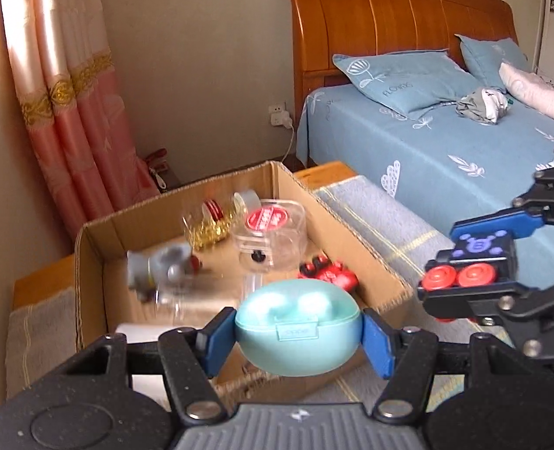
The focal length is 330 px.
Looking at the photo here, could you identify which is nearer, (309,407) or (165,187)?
(309,407)

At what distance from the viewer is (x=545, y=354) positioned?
77mm

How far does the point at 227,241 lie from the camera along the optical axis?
376mm

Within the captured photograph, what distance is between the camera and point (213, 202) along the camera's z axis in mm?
360

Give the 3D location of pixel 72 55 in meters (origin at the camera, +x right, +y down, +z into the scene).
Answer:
(-0.415, -0.340, 0.491)

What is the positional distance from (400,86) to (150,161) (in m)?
1.007

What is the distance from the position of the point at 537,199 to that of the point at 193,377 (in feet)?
0.594

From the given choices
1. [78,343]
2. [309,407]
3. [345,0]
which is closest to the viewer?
[309,407]

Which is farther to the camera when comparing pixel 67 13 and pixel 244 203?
pixel 67 13

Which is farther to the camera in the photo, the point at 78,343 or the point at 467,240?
the point at 78,343

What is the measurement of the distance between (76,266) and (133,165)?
0.770m

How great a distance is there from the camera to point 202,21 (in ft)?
3.489

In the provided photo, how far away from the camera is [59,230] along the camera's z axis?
2.090 feet

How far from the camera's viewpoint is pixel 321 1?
1.060 metres

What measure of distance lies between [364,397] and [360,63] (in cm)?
122.0

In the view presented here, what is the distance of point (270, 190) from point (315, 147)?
36.48 inches

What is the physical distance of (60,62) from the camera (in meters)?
0.440

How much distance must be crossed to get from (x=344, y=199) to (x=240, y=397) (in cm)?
32.7

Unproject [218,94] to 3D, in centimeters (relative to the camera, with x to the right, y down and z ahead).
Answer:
(-24.8, -54.4, 127.1)

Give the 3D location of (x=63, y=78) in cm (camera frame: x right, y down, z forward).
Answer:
(-39.5, -26.9, 45.8)

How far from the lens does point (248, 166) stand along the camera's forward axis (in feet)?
5.011

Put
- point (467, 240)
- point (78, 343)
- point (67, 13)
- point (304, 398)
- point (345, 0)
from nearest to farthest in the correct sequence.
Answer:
point (467, 240) < point (78, 343) < point (304, 398) < point (67, 13) < point (345, 0)

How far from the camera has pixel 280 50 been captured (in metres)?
1.257
